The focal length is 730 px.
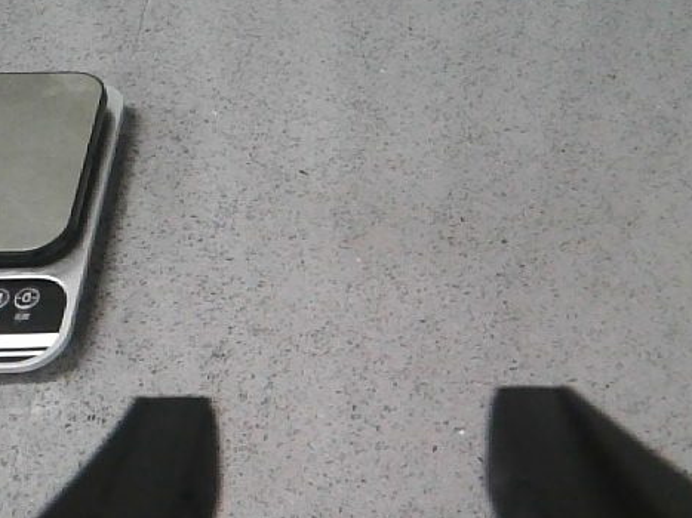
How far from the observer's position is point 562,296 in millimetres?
391

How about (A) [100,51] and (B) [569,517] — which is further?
(A) [100,51]

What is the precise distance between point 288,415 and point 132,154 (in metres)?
0.21

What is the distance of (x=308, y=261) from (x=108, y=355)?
0.12 meters

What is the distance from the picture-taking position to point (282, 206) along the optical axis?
429 mm

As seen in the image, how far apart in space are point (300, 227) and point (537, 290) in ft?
0.45

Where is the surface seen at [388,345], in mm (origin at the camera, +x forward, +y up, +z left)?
(370, -44, -22)

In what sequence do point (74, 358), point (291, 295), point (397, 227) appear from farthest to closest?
point (397, 227) > point (291, 295) > point (74, 358)

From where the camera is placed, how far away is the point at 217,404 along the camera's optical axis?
348 mm

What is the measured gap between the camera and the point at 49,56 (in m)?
0.52

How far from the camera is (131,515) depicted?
3.29 inches

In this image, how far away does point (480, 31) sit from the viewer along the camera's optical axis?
0.54 meters

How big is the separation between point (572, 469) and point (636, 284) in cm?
32.9

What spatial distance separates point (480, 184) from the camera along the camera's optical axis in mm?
443

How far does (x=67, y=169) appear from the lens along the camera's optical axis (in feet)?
1.29

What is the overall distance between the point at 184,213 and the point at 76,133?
74 mm

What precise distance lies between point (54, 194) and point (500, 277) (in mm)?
241

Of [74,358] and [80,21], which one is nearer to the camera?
[74,358]

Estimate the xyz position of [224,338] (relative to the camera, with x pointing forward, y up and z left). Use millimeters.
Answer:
(371, -40, 62)

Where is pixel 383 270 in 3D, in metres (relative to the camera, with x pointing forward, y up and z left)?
(0.400, -0.006, -0.020)

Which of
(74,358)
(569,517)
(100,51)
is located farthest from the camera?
(100,51)

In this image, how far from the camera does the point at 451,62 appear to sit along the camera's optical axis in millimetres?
520
